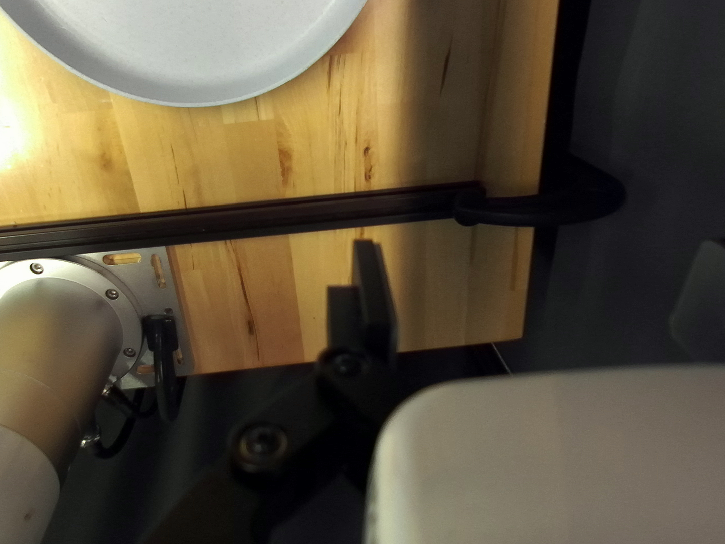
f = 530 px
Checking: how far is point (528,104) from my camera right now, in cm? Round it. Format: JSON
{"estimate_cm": 38}
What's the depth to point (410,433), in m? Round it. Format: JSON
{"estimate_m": 0.07}
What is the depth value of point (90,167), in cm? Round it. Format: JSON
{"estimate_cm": 36}
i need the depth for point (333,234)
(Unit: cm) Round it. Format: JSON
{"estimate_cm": 40}
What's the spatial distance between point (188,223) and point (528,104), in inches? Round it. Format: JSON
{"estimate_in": 10}
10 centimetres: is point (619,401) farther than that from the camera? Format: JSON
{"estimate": false}
